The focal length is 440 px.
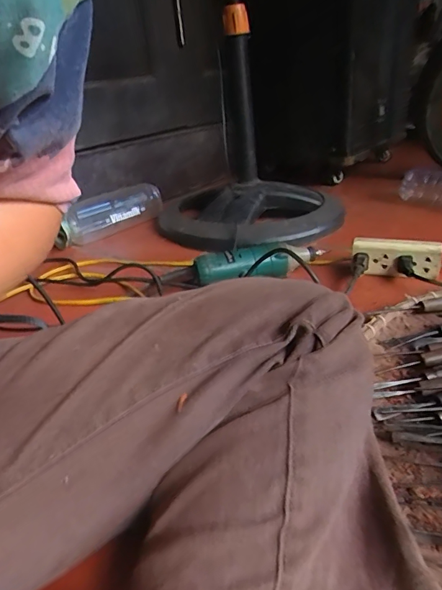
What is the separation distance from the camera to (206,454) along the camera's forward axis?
0.854 ft

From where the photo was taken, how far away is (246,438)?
25.6 centimetres

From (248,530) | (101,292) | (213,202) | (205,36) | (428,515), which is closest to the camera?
(248,530)

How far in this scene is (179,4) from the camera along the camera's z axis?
1100 millimetres

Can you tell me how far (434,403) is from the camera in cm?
40.6

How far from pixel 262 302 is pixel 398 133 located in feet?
4.344

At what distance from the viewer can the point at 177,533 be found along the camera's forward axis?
0.228 m

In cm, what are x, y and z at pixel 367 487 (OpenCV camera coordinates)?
(10.1, 13.2, 30.2)

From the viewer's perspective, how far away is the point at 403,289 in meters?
0.675

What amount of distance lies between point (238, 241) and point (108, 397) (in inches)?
22.92

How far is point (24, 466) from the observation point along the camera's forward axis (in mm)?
244

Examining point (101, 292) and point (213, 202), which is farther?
point (213, 202)

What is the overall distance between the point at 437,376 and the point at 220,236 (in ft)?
1.694

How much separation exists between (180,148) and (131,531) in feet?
3.374

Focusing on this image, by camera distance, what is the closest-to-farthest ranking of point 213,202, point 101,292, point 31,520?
point 31,520, point 101,292, point 213,202

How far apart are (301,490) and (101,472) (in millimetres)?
113

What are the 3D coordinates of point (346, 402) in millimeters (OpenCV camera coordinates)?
(80, 69, 282)

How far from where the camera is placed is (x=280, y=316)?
31.4 cm

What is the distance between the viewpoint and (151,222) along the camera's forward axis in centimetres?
101.5

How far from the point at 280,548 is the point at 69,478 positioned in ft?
0.395

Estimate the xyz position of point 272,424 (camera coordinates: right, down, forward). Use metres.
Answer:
(0.030, 0.076, 0.258)

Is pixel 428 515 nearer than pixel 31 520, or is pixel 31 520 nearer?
pixel 31 520
